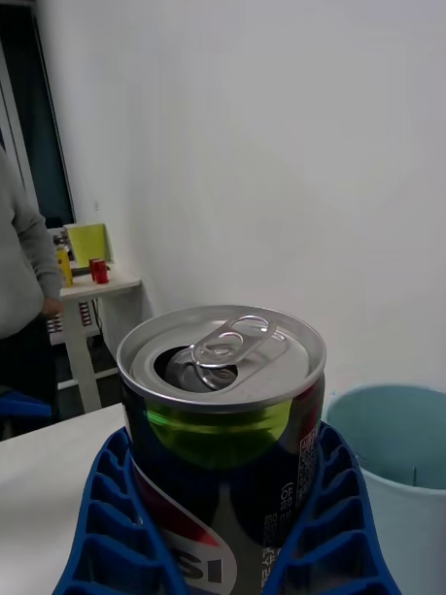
In this photo, does pixel [342, 36] lie less than 28 centimetres from the point the shot was taken from? True or false?
Answer:
False
Tell me the depth offset from pixel [122, 211] to pixel [59, 24].
Answer:
38.8 centimetres
Say whether pixel [29, 284] is located less than 300 centimetres from the camera that shot this. True or false?
Answer:
True
Depth check: is pixel [27, 175] in front of pixel [423, 124] from the camera's point of view? True or false?
Answer:
False
Depth of pixel [375, 407] from the viewer?
Answer:
43.1 centimetres
